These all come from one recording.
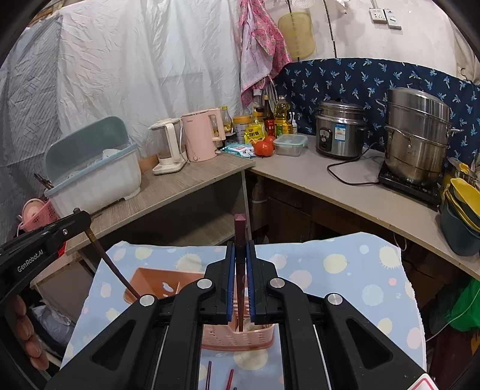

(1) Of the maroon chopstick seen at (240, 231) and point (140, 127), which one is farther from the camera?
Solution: point (140, 127)
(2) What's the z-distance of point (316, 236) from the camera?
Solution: 83 cm
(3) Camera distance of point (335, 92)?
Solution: 83 cm
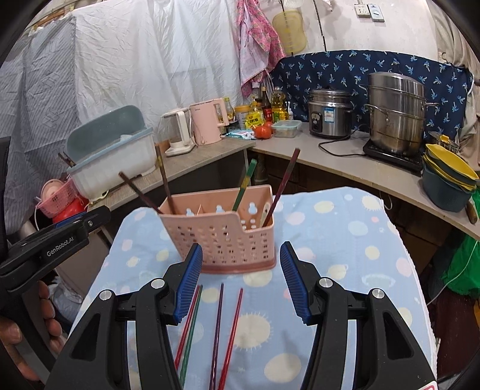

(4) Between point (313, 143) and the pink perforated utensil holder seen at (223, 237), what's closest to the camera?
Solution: the pink perforated utensil holder seen at (223, 237)
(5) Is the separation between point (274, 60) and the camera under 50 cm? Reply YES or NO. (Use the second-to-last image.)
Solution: NO
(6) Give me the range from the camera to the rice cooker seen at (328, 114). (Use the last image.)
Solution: 77 cm
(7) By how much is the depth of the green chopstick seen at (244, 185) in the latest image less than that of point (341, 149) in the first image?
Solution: 48 cm
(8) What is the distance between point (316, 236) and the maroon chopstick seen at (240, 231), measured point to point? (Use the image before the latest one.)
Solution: 81 cm
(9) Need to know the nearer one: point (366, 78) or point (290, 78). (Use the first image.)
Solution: point (366, 78)
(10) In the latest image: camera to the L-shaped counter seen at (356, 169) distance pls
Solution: 56 cm
